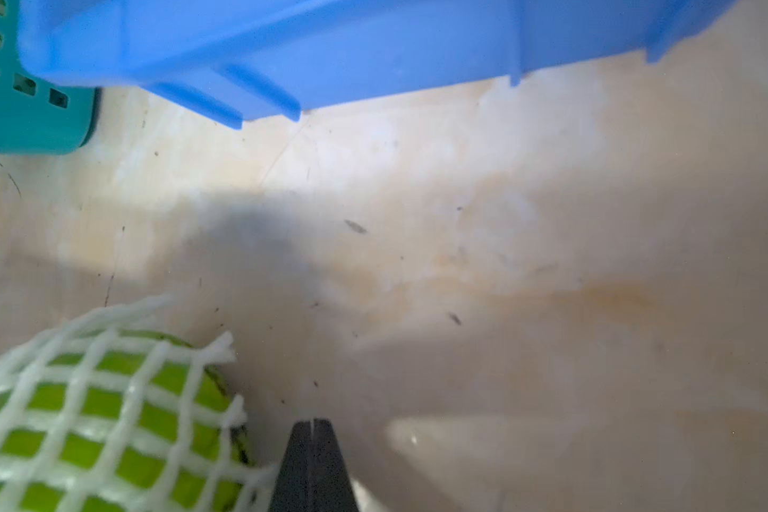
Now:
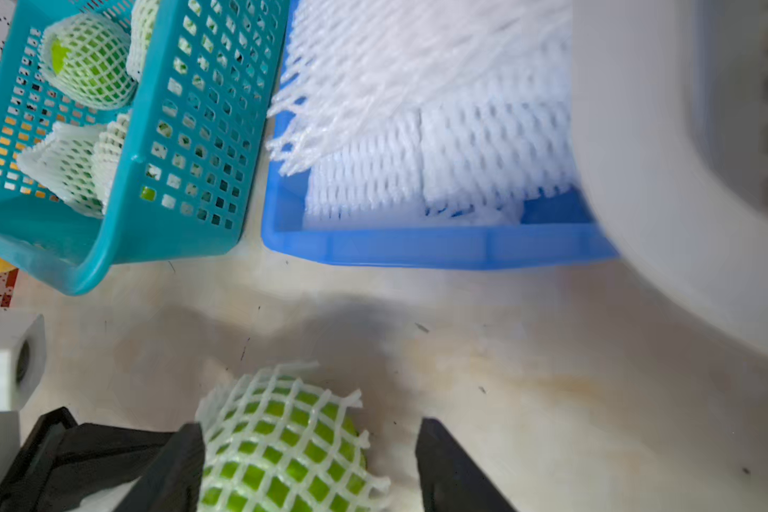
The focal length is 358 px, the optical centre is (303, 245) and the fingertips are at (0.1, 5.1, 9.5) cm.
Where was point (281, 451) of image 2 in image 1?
[62, 486]
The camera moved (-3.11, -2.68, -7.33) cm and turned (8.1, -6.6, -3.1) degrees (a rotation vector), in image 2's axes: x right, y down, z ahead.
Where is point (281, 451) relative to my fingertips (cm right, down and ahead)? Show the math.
Same point in image 1: (62, 486)
Lens distortion: small
With the camera's turn undone = (62, 486) rotated by (-8.1, 6.6, 3.1) degrees = (82, 532)
Shift in x = 82 − 281 = -199 px
Pixels from centre = 82 − 303 = -221 px
Depth = (focal length × move right − pixels from centre × move ahead) / shift = (358 × (-3.11) − (-221) × (-7.33)) / (-199) = (-1113.38 − 1619.93) / (-199) = -2733.31 / (-199) = 13.7 cm
Right of the camera ≈ -0.9 cm
Down from the camera ≈ 7.4 cm
Offset = (right, down, depth) − fingertips = (-0.9, 7.4, 13.7) − (0.1, 5.1, 9.5) = (-1.0, 2.3, 4.2) cm
Between the fingers? no
